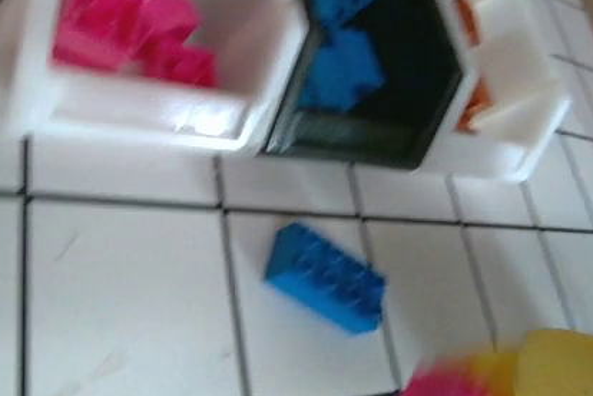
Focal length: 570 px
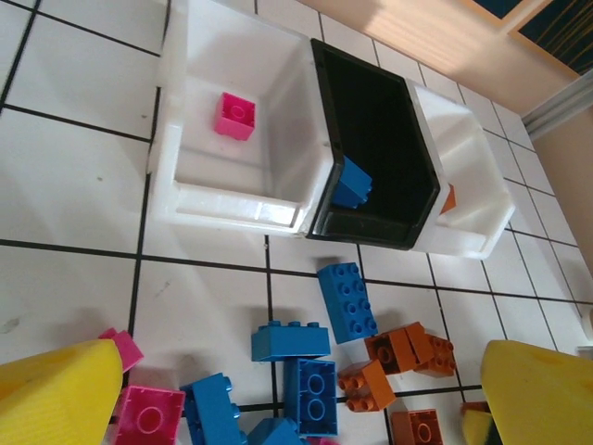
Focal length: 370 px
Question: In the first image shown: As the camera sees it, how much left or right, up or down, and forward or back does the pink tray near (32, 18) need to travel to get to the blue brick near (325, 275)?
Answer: right 12.0 cm, down 11.0 cm and forward 7.9 cm

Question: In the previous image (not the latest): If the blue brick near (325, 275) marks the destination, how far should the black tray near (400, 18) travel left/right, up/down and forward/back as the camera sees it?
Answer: left 6.4 cm, down 14.8 cm and back 8.5 cm

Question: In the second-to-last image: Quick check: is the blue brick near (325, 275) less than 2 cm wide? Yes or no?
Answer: no

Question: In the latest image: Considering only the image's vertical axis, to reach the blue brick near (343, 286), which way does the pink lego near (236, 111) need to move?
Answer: down

